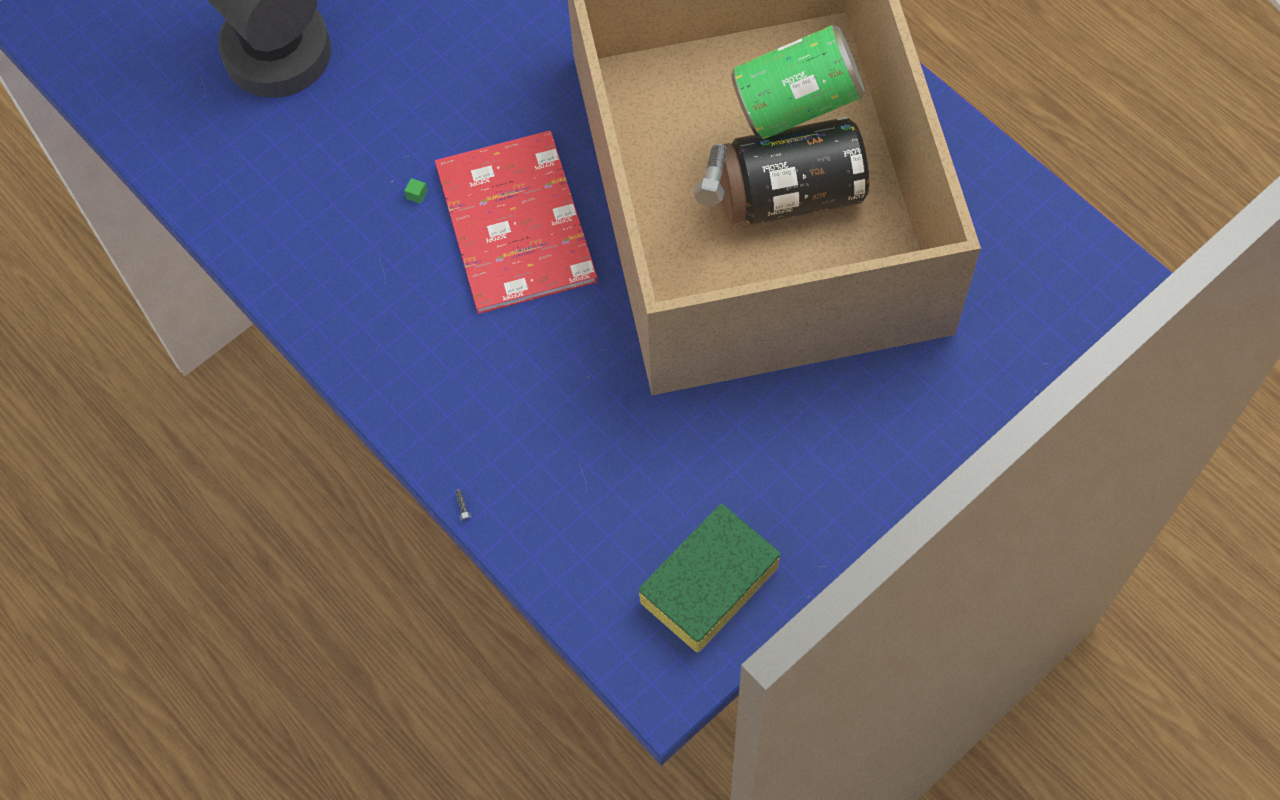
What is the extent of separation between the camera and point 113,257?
238.1cm

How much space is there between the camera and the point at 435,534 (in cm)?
259.8

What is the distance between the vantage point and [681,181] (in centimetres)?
179.7

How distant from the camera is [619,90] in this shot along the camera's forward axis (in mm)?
1845

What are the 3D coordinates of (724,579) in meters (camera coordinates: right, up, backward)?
(0.075, -0.160, -1.585)

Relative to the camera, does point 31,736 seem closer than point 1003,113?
Yes

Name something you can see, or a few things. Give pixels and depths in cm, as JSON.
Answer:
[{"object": "sponge", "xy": [709, 577], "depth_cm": 158.6}, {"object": "can", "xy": [797, 82], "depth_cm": 166.0}]

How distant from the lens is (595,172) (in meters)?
1.808

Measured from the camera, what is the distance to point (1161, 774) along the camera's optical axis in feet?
7.950

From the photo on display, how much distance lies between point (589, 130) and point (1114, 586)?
92.2 centimetres

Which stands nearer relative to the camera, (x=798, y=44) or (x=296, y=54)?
(x=798, y=44)

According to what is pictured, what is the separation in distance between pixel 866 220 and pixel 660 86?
262mm

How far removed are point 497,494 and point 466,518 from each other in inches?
1.52

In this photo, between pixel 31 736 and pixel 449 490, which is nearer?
pixel 449 490

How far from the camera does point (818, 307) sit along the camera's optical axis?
1.606 metres

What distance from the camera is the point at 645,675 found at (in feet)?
5.212

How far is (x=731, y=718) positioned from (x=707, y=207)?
939mm

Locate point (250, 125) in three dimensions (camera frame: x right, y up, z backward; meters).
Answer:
(-0.404, 0.285, -1.844)
